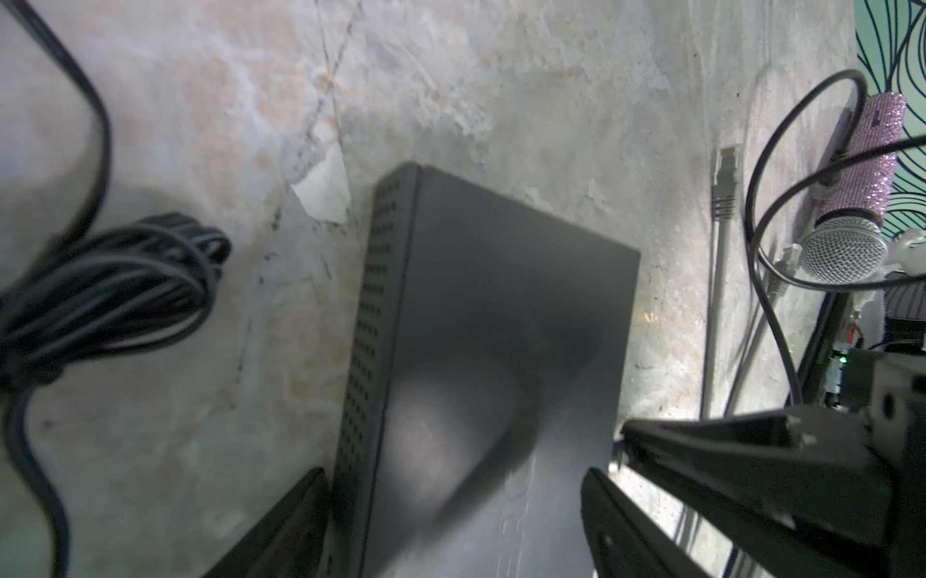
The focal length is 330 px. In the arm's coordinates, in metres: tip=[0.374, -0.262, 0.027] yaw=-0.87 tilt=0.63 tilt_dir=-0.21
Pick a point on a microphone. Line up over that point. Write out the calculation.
Microphone: at (837, 263)
Going straight down, the gripper lands at: (453, 484)
Offset right in the picture: about 0.388 m
Offset up in the picture: about 0.058 m
Picture right, in the arm's axes = (cos(yaw), sin(yaw)) = (cos(-0.87), sin(-0.87)) = (0.645, -0.764)
Picture up, in the arm's axes = (-sin(yaw), cos(yaw)) = (0.764, 0.645)
Move = offset right * picture right + offset up * picture up = 0.388 * (0.645, -0.764) + 0.058 * (0.764, 0.645) = (0.295, -0.259) m
Target = tip + move = (0.374, -0.262) + (0.295, -0.259) = (0.669, -0.521) m
Length of the move = sqrt(0.295^2 + (-0.259)^2) = 0.393 m
Lined up to begin with (within 0.02 m)? 0.393 >= 0.02, so no
